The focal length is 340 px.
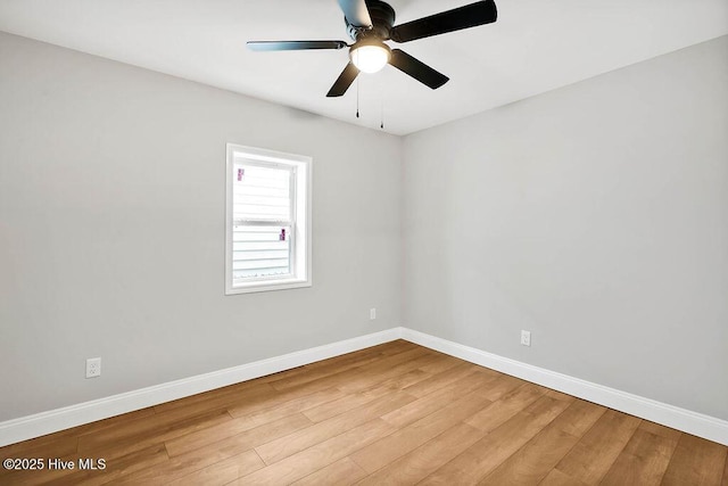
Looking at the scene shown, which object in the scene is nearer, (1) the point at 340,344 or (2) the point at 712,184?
(2) the point at 712,184

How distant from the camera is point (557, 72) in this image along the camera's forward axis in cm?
262

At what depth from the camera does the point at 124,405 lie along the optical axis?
97.3 inches

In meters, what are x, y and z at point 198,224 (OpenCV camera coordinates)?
(-1.37, -0.15, 2.82)

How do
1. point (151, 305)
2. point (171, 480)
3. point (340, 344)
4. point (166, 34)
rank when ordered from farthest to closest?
point (340, 344)
point (151, 305)
point (166, 34)
point (171, 480)

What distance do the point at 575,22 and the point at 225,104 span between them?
2.61 meters

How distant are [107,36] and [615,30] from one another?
10.4ft

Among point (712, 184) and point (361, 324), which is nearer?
point (712, 184)

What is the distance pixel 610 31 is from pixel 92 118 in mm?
3450

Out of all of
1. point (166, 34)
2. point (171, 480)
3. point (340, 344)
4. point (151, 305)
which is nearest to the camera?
point (171, 480)

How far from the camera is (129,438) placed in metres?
2.17

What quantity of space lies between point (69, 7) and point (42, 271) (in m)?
1.60

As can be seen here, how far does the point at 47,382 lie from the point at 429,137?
3.96 meters

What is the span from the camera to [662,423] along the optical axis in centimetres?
235

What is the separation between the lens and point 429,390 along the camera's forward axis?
2.88 meters

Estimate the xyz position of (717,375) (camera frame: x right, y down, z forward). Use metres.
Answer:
(2.25, 0.84, 2.17)

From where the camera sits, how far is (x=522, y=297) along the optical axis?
3.14 m

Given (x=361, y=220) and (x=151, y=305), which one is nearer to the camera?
(x=151, y=305)

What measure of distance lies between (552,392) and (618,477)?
1.04 m

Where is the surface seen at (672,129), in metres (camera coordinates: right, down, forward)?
(2.11, -0.78, 2.34)

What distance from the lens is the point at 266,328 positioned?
3.20 metres

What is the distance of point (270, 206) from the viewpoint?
340 centimetres

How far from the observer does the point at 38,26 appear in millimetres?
2074
